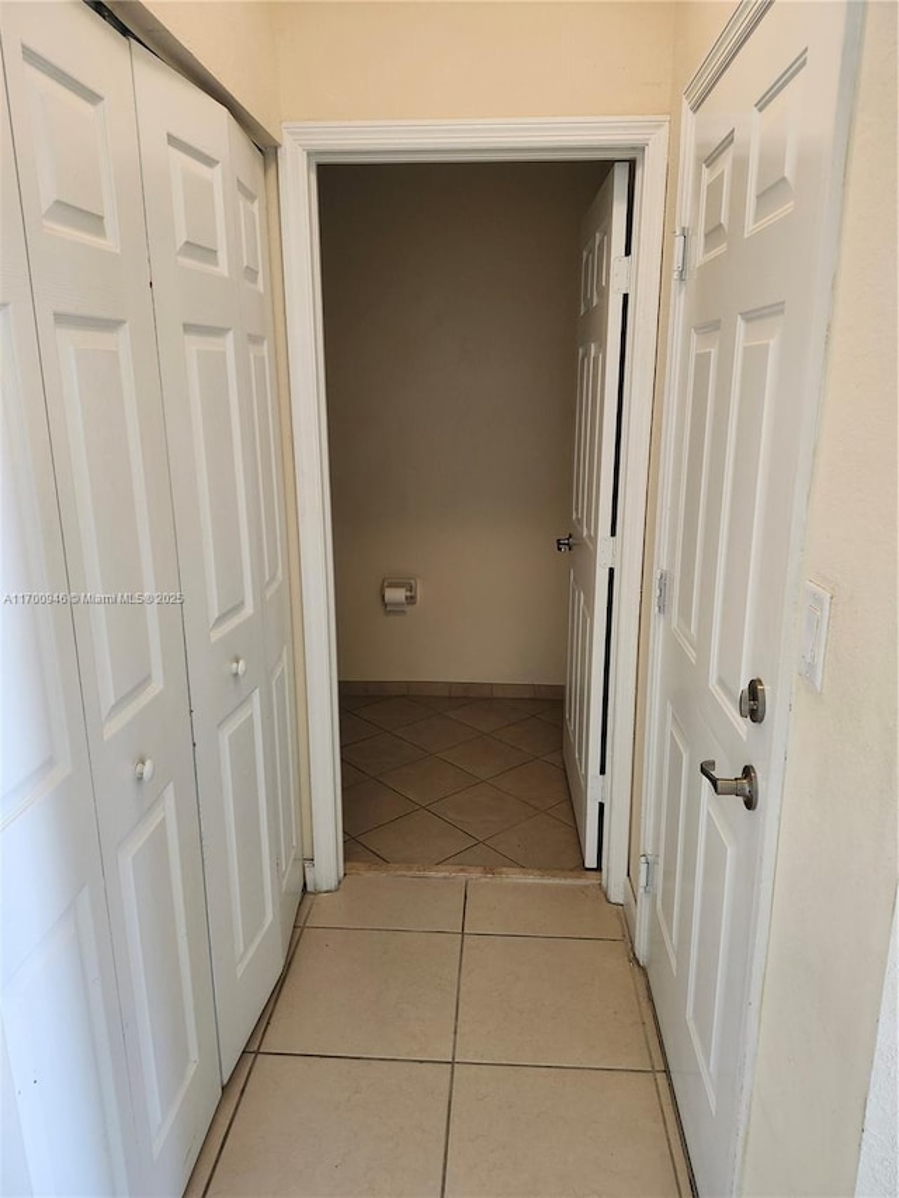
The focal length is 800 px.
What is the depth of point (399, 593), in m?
3.904
